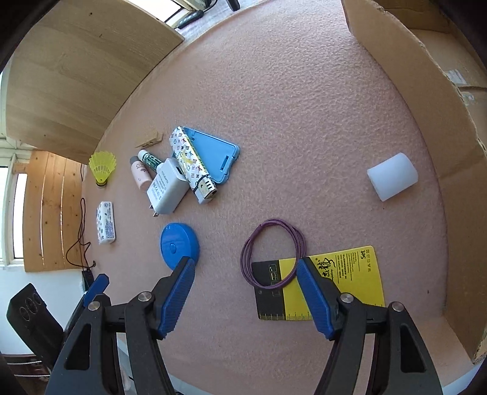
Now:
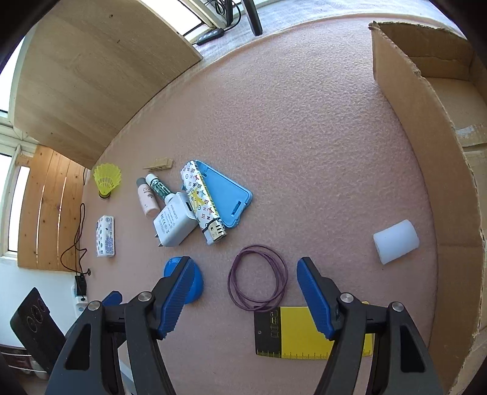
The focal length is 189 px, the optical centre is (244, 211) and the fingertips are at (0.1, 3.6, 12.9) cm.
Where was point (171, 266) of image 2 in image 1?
[167, 233]
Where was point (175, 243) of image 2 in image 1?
[169, 210]
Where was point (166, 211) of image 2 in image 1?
[158, 178]
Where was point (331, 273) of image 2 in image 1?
[328, 217]
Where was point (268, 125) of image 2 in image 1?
[249, 83]
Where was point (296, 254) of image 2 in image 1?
[289, 200]
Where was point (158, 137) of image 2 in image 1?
[148, 116]
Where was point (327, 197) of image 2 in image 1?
[314, 139]
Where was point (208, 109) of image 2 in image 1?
[193, 81]
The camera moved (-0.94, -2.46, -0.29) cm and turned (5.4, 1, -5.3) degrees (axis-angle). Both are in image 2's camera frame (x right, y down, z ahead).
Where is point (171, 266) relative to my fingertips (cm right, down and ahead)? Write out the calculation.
Match in image 1: (167, 233)
Lens distortion: too large to triangulate
Estimated depth ≈ 17.9 cm
Right of the camera ≈ -7.5 cm
Down from the camera ≈ 5.7 cm
From the fingertips = (right, down, depth) - fingertips = (-7.5, 5.7, 17.9) - (0.1, 3.6, 12.9) = (-7.6, 2.1, 5.0) cm
If I closed now, would that point be between the fingertips? no
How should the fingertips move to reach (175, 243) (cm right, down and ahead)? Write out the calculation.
Match in image 1: (169, 210)
Lens distortion: too large to triangulate
Estimated depth ≈ 18.3 cm
Right of the camera ≈ -7.1 cm
Down from the camera ≈ 3.3 cm
From the fingertips = (right, down, depth) - fingertips = (-7.1, 3.3, 18.3) - (0.1, 3.6, 12.9) = (-7.2, -0.3, 5.4) cm
If I closed now, would that point be between the fingertips? no
